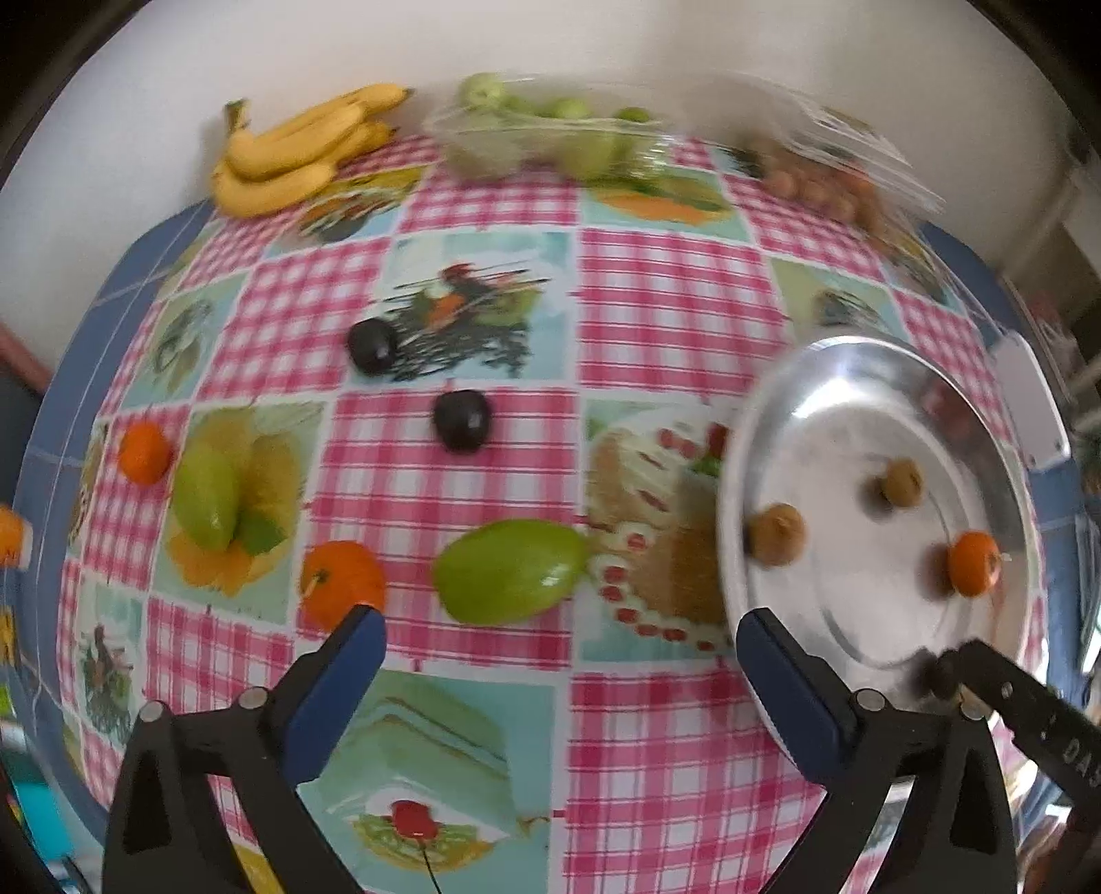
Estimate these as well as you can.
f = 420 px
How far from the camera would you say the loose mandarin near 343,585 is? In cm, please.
It's about 13.7 cm away.
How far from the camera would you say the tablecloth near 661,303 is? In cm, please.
It's about 21.4 cm away.
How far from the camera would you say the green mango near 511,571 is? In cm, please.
It's about 14.0 cm away.
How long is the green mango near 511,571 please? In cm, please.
It's 5.7 cm long.
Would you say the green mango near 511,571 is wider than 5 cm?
no
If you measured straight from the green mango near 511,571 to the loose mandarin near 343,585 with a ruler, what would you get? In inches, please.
approx 2.5 in
